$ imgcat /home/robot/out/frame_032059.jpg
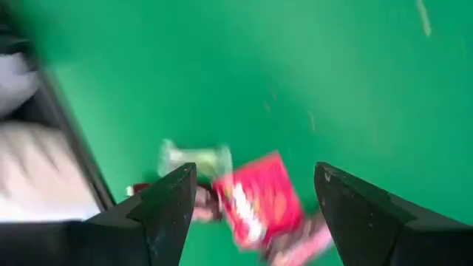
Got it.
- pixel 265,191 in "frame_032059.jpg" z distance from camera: 0.24m.
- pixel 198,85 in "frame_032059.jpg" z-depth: 0.24m.
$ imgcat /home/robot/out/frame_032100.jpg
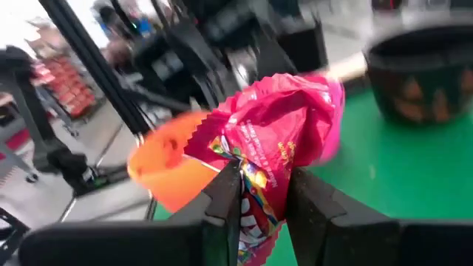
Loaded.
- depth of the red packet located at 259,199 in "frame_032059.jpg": 0.24m.
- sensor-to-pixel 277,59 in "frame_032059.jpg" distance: 0.22m.
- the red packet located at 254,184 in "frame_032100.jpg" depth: 0.09m.
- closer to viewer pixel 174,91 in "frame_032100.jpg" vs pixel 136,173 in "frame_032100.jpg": Pixel 174,91 in "frame_032100.jpg".
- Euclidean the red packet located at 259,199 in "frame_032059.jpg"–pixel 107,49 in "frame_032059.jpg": 0.22m.
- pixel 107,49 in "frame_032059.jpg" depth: 0.25m.
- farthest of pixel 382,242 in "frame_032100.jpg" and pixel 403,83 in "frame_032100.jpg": Pixel 403,83 in "frame_032100.jpg".
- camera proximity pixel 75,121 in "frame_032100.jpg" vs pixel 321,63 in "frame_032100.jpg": Pixel 321,63 in "frame_032100.jpg".
